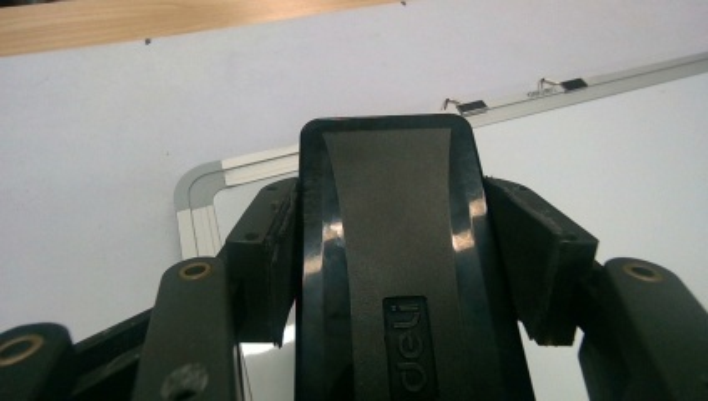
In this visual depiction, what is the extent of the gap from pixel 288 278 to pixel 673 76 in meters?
0.34

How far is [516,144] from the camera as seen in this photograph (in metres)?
0.22

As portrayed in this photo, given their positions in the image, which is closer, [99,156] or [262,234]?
[262,234]

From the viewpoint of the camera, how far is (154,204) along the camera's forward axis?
0.19 meters

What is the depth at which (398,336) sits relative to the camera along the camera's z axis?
72mm

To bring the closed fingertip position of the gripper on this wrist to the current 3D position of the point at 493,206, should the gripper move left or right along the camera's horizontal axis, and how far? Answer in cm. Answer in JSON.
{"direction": "right", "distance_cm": 2.4}

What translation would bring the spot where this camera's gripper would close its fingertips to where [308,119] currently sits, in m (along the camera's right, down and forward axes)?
(-0.039, -0.053, 0.117)

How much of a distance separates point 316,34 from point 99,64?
0.15 meters

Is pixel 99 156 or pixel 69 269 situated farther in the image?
pixel 99 156

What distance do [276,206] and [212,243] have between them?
10.1cm

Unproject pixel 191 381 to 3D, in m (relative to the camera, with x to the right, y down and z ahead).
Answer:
(-0.021, 0.023, 0.045)

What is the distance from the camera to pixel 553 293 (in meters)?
0.07

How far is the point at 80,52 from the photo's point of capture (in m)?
0.25

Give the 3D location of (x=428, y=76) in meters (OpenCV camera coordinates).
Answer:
(0.053, -0.090, 0.260)

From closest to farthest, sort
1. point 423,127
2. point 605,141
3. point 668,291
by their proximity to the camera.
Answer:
point 668,291, point 423,127, point 605,141

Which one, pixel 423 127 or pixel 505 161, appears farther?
pixel 505 161

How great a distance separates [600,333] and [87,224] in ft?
0.69

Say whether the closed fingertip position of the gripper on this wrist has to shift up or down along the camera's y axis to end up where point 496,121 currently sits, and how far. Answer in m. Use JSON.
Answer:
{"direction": "up", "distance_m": 0.051}

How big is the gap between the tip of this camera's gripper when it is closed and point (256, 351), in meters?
0.09

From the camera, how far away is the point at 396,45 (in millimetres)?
278

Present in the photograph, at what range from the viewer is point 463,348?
0.236 ft

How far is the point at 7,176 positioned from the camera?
191mm

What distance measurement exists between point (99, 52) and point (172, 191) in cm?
13.8

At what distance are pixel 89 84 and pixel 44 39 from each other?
0.08 m

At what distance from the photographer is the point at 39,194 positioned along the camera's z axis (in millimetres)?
186

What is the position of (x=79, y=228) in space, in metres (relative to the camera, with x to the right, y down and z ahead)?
(-0.136, 0.013, 0.178)

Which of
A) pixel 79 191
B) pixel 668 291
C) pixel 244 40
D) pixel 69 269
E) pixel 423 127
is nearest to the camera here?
pixel 668 291
